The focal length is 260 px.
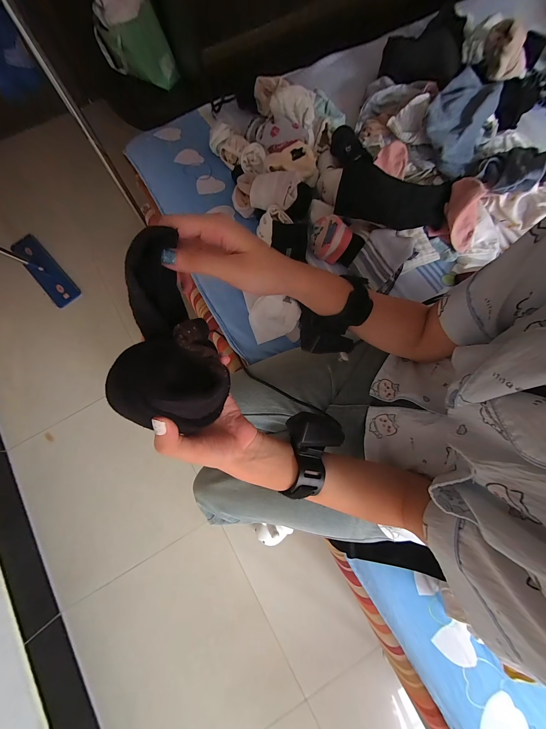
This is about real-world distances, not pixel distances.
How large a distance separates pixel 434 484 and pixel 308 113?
0.647 m

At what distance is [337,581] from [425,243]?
1.032 metres

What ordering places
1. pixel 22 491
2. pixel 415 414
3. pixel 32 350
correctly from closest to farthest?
pixel 415 414
pixel 22 491
pixel 32 350

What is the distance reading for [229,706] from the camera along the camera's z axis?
0.772m

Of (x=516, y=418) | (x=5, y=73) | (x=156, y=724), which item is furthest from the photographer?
(x=156, y=724)

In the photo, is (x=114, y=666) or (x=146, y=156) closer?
(x=146, y=156)

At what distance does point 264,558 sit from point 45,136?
1763 mm

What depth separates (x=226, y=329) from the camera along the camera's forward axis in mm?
532

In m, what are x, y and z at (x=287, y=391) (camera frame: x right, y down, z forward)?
(0.024, 0.043, 0.428)

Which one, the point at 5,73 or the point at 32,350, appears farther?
the point at 32,350

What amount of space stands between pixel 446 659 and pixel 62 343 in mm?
1575

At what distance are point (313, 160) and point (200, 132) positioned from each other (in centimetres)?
34.5

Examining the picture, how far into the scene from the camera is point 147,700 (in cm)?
76.3

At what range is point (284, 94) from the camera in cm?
48.3

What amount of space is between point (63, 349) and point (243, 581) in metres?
1.238

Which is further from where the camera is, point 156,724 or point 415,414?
point 156,724

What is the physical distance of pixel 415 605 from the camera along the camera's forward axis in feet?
1.374

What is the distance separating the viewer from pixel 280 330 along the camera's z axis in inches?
19.70

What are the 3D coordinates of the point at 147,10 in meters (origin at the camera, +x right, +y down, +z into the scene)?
(-0.524, -1.475, 1.100)

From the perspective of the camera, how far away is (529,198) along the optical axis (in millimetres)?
497

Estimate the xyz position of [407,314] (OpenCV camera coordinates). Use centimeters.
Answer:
(16.8, -6.2, 32.9)

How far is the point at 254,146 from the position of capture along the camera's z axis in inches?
20.47

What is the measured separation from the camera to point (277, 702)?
786mm
